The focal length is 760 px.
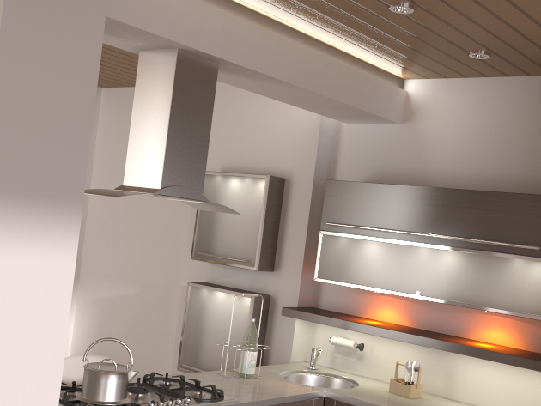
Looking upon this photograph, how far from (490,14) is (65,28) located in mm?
1655

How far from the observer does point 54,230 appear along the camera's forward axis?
279 centimetres

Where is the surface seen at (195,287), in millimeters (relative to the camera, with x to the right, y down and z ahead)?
(-497, 565, 5061)

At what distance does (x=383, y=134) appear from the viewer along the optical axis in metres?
4.60

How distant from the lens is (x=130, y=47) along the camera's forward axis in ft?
11.1

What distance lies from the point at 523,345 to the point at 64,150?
98.8 inches

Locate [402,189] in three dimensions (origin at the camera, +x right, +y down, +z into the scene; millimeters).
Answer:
(715, -74, 4106)

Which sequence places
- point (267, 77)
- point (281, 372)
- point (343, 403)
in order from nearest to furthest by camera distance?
point (267, 77)
point (343, 403)
point (281, 372)

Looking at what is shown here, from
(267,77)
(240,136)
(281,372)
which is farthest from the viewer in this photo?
(240,136)

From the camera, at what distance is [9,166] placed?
264cm

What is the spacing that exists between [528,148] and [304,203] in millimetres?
1408

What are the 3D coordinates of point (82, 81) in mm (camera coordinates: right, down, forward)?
(-683, -438, 2831)

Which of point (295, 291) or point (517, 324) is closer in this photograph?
point (517, 324)

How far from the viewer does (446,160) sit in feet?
14.1

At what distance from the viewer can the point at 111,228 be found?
6.19m

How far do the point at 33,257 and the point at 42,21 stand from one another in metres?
0.82

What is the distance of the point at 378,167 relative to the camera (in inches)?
181

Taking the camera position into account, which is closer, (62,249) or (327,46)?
(62,249)

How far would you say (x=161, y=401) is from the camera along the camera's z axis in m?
3.21

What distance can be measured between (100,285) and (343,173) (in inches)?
97.6

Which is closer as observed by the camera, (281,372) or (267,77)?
(267,77)

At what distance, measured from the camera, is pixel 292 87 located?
379cm

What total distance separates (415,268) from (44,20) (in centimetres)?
225
